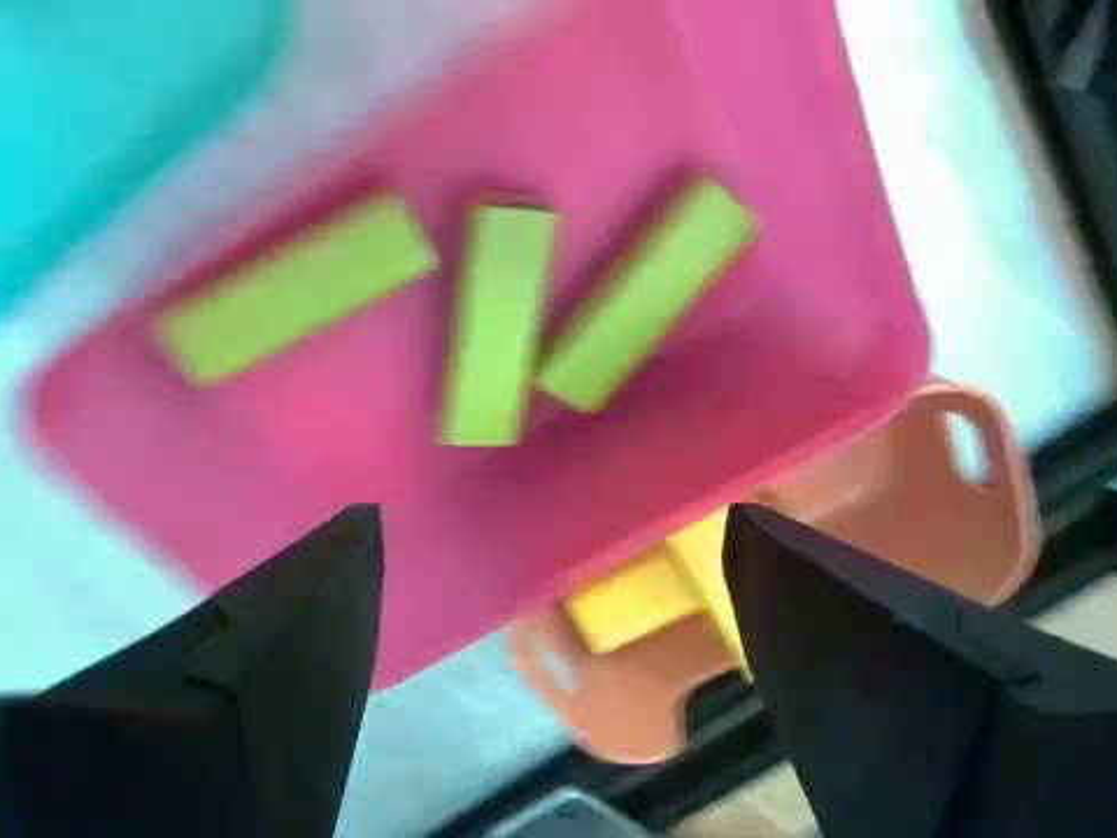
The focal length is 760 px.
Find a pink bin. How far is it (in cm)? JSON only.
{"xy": [785, 210], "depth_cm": 21.2}
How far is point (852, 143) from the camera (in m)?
0.154
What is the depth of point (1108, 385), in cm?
28.1
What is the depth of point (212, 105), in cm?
19.3
